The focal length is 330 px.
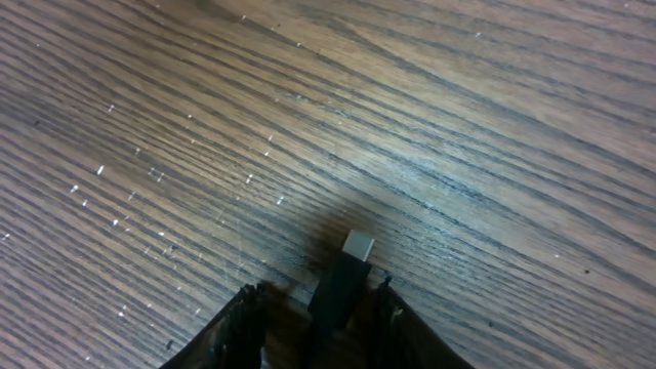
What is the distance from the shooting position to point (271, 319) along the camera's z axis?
0.102 m

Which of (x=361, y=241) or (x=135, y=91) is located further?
(x=135, y=91)

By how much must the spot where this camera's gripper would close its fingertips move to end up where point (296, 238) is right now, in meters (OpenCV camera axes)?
(-0.009, -0.017, 0.011)

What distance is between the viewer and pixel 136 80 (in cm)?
12.2

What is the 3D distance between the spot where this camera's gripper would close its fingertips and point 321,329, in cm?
0.8

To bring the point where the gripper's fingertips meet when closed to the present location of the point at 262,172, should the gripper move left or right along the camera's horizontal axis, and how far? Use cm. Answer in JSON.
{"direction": "left", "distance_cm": 2.0}

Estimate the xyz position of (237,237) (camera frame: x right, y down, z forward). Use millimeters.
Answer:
(-28, 18, 108)

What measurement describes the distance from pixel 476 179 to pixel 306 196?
2.13 inches

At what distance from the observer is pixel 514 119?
108mm

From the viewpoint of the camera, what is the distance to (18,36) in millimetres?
130

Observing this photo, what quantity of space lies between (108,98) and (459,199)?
12.9cm

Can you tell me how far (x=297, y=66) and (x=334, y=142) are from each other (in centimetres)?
3.2

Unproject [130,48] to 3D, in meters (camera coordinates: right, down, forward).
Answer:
(-0.074, -0.051, 0.125)

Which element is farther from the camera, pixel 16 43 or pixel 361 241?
pixel 16 43

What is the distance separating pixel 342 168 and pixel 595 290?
0.083 metres

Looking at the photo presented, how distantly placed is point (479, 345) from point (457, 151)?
0.059 m

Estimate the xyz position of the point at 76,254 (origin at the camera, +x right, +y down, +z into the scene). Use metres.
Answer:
(-0.084, 0.024, 0.111)

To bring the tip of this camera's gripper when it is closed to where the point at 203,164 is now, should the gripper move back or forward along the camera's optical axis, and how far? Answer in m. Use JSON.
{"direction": "forward", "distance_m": 0.019}

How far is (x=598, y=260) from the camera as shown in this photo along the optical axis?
0.320 feet

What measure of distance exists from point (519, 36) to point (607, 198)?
6.0cm

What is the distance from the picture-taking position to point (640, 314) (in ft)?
0.309

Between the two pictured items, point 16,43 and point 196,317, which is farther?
point 16,43

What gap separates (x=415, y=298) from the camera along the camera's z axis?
100 millimetres

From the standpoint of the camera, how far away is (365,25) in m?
0.119

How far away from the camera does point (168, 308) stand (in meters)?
0.105
